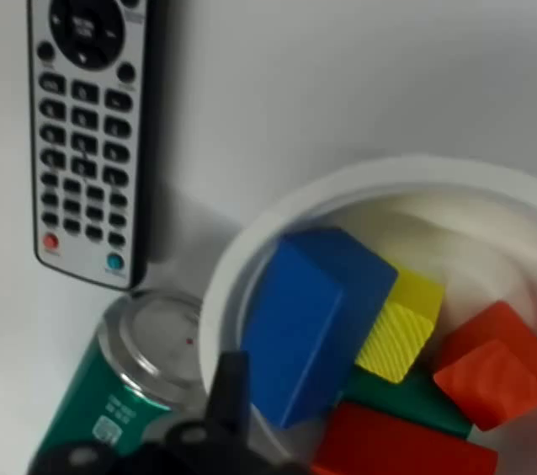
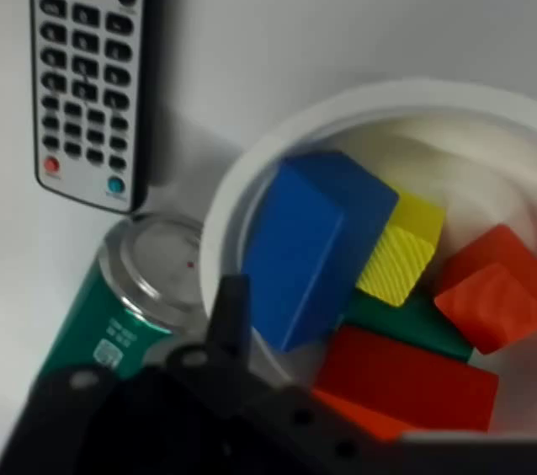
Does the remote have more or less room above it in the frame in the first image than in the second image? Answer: more
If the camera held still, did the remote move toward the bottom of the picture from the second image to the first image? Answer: yes
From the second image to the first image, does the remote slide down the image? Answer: yes
